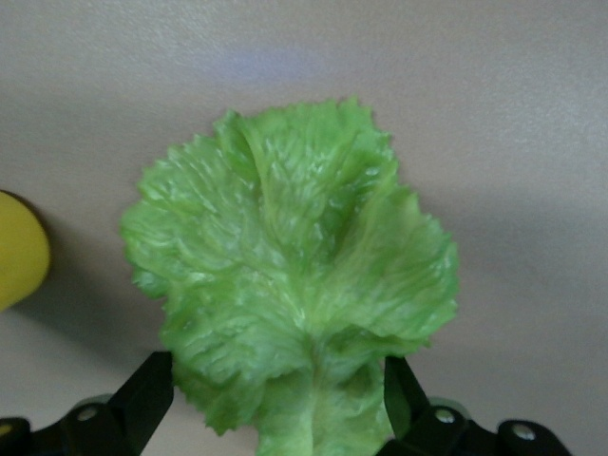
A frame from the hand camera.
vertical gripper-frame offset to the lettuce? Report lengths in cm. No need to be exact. up: 5 centimeters
